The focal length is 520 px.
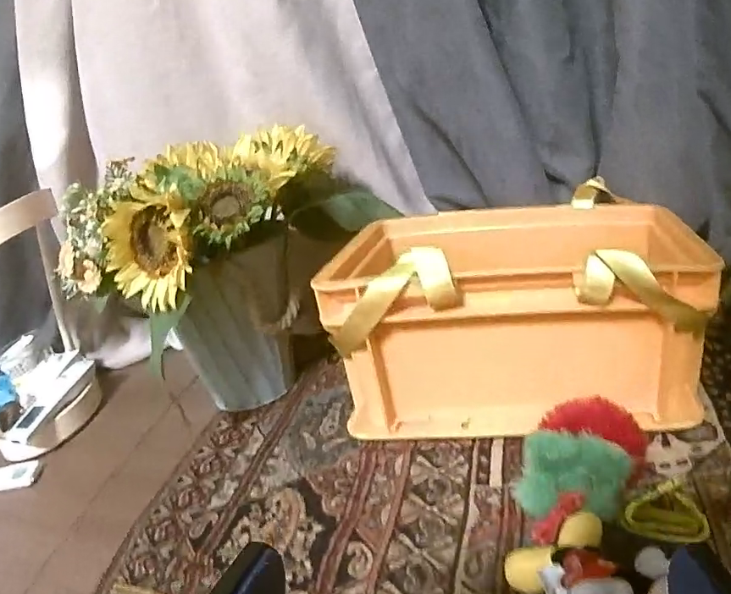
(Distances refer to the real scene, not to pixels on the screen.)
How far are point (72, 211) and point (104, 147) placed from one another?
0.20m

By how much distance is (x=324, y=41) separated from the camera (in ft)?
1.76

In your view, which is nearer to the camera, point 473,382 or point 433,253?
point 433,253

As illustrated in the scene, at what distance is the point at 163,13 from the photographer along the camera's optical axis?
523mm

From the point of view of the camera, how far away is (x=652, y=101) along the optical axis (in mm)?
406

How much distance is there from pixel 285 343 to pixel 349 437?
0.13 m

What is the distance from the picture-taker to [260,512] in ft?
1.21

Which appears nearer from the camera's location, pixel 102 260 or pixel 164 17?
pixel 102 260

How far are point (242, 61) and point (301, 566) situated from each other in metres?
0.52

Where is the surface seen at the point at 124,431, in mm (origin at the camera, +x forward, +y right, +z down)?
(545, -285, 138)

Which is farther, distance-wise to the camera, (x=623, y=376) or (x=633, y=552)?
(x=623, y=376)

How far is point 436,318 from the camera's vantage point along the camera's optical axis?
0.35 m

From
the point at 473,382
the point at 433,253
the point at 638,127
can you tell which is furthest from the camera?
the point at 638,127

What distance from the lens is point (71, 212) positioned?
1.465 ft

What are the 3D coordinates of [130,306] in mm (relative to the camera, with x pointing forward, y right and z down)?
(774, -376, -1)

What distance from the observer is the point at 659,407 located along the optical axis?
1.123 ft

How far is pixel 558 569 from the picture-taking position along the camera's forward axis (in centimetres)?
22.3

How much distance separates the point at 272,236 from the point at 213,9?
0.30m

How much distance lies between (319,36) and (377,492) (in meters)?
0.47

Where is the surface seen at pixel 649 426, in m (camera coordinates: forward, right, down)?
(0.340, 0.212, 0.092)

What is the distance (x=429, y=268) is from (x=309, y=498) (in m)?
0.19

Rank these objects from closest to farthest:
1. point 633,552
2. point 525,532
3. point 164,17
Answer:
point 633,552, point 525,532, point 164,17

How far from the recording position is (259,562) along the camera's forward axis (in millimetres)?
96
